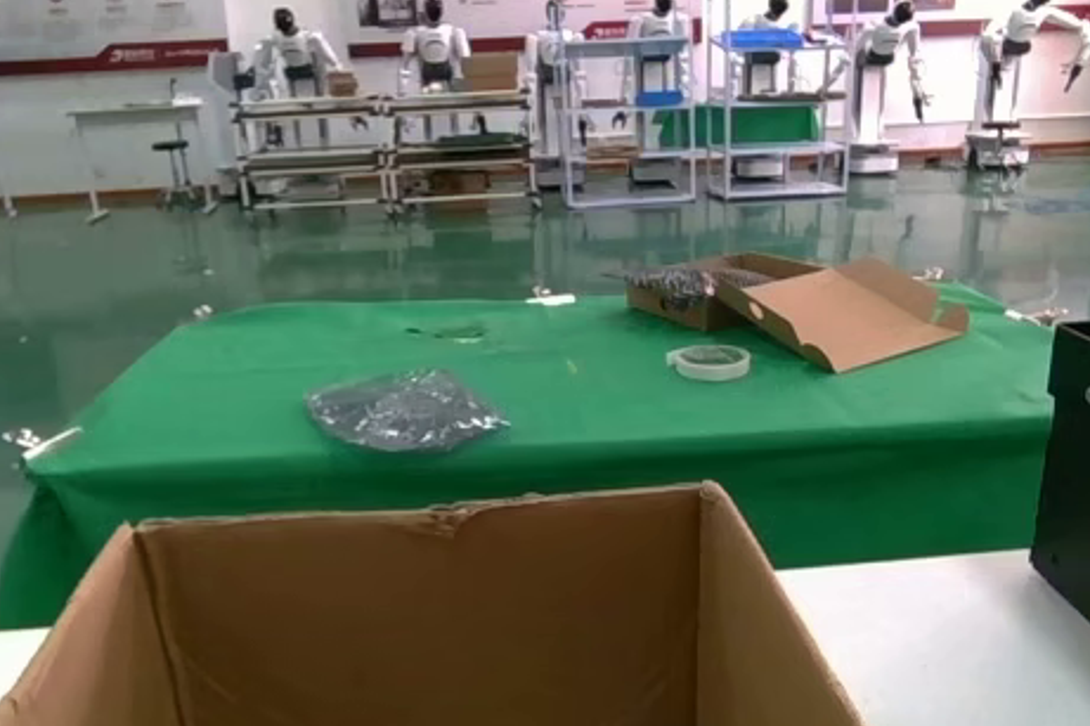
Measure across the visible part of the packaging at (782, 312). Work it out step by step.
Real size ≈ 43.3 cm
Endpoints: (634, 306), (967, 320)
Apparent size = √((967 - 634)² + (320 - 306)²) = 333 px
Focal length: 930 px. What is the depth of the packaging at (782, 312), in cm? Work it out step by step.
Depth = focal length × real size / apparent size = 930 × 43.3 / 333 = 120.9 cm
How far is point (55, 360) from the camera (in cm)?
386.8
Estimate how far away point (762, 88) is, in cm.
632.2
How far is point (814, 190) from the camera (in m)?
6.472
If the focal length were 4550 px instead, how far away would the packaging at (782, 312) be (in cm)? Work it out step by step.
Depth = focal length × real size / apparent size = 4550 × 43.3 / 333 = 591.6 cm
